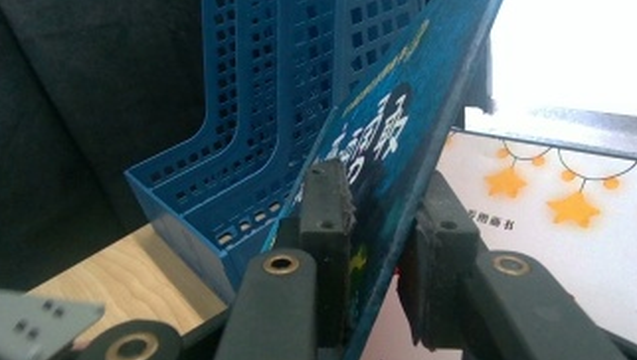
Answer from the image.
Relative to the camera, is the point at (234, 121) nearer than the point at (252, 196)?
Nope
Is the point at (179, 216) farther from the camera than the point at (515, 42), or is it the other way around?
point at (515, 42)
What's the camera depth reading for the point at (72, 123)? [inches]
43.4
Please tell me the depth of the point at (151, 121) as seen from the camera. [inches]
48.2
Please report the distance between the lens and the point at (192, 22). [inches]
47.9
